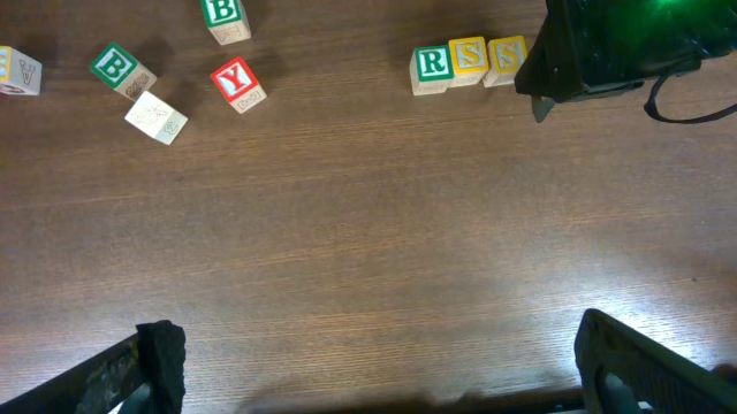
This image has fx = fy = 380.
Distance from the fingertips to the red-edged cube at pixel column 234, row 78: 278 mm.
Relative to the jaws, the side-to-side position of the yellow-faced wooden cube at pixel column 469, row 58 is 84 mm right.
For the fingertips to be even with the yellow-faced wooden cube at pixel column 469, row 58, the arm must advance 266 mm.
Seen from the wrist camera, the yellow-faced wooden cube at pixel column 469, row 58 sits off the gripper axis vertically, at 47 mm up.
